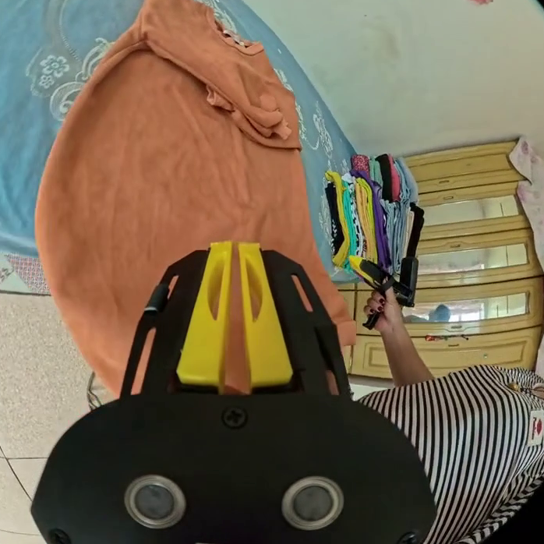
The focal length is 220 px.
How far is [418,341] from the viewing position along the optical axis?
1.66 metres

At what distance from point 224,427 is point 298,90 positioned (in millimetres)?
1139

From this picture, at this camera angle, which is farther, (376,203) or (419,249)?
(419,249)

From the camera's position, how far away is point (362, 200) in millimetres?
843

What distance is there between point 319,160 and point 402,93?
37.46 inches

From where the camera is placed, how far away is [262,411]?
0.171 feet

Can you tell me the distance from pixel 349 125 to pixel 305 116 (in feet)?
2.83

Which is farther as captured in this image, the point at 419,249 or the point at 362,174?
the point at 419,249

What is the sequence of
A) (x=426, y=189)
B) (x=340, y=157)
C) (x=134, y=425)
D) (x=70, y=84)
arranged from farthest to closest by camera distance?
(x=426, y=189) > (x=340, y=157) > (x=70, y=84) > (x=134, y=425)

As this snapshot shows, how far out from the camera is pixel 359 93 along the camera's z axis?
108.3 cm

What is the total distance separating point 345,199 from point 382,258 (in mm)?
291

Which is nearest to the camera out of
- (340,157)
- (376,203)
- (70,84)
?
(70,84)

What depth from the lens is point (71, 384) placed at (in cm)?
53.5

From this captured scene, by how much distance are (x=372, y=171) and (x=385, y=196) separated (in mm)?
222

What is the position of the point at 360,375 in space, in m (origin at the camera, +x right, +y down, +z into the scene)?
(0.870, 0.986, 1.922)

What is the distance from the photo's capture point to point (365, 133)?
1.50m

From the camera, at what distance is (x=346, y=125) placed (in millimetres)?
1414

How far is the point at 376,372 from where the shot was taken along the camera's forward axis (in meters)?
1.86

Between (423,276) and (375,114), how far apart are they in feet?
4.47

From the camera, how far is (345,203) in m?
0.88

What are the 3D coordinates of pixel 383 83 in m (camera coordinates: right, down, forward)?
(0.767, -1.128, 0.964)

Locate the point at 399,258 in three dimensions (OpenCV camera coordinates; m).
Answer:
(0.698, -0.060, 1.100)

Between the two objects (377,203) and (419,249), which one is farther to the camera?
(419,249)
